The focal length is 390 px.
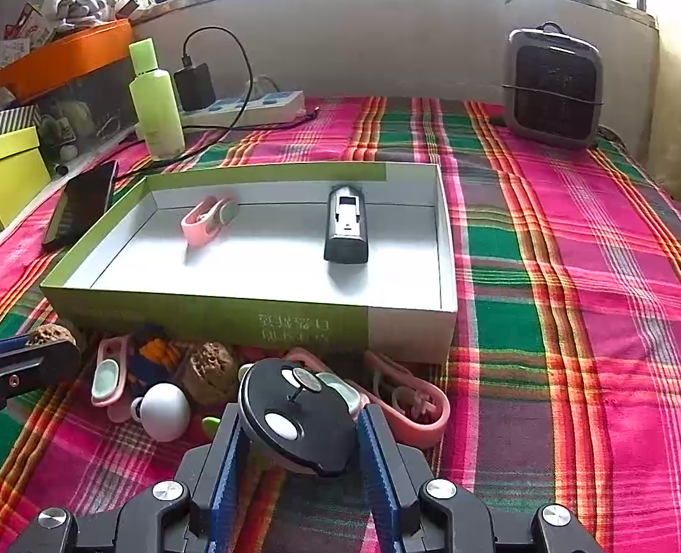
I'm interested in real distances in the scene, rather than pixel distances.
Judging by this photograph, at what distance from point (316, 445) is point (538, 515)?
6.3 centimetres

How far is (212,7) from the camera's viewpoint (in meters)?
0.55

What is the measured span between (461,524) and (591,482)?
0.11 m

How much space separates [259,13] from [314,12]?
9.3cm

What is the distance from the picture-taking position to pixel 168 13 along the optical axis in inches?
21.96

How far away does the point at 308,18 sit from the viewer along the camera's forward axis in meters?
0.55

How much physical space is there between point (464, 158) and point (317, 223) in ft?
0.58

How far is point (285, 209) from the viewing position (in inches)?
11.65

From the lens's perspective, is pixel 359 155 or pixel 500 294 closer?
pixel 500 294

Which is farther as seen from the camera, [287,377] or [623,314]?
[623,314]

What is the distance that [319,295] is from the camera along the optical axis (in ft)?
0.73

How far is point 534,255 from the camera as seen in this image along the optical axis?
24.0 centimetres

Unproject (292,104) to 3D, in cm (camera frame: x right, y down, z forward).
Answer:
(-5.8, -22.7, 47.8)

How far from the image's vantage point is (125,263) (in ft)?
0.86

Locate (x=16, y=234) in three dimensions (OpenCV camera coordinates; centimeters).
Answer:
(-38.3, -6.3, 35.0)

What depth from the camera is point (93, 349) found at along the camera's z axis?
203 mm

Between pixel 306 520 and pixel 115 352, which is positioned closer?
pixel 306 520
